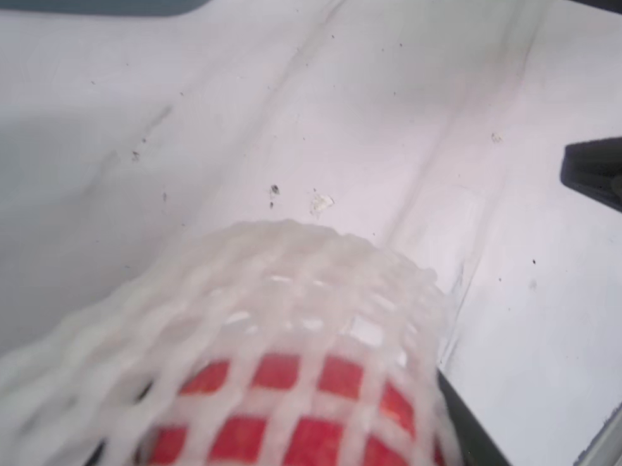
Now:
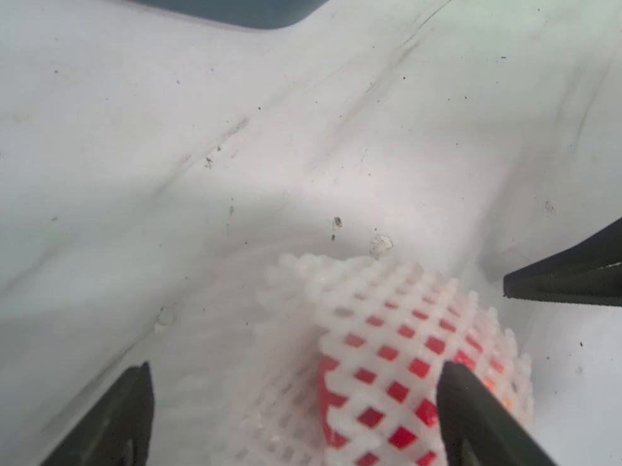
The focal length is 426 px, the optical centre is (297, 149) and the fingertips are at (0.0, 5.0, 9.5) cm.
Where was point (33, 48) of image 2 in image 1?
out of view
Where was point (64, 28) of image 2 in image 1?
out of view
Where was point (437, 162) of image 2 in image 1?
[374, 114]
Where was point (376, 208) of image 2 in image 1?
[314, 170]
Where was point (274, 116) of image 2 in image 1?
[198, 98]
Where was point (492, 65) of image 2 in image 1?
[428, 6]
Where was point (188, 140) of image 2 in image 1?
[111, 137]
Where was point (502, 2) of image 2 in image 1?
out of view
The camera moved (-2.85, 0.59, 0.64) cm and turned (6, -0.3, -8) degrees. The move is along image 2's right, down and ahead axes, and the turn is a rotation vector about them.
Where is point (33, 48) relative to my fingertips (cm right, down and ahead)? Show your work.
Match in image 1: out of view, so can't triangulate
Depth by eye ≈ 13.0 cm
Right of the camera ≈ -8.1 cm
Down from the camera ≈ -2.9 cm
Offset = (right, down, depth) − fingertips = (-8.1, -2.9, 13.0) − (0.0, 5.0, 9.5) = (-8.1, -7.9, 3.5) cm
Between the fingers? no
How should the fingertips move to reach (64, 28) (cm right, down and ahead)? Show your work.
Match in image 1: out of view, so can't triangulate
Depth by eye ≈ 13.6 cm
Right of the camera ≈ -7.4 cm
Down from the camera ≈ -3.6 cm
Offset = (right, down, depth) − fingertips = (-7.4, -3.6, 13.6) − (0.0, 5.0, 9.5) = (-7.4, -8.6, 4.1) cm
Between the fingers? no
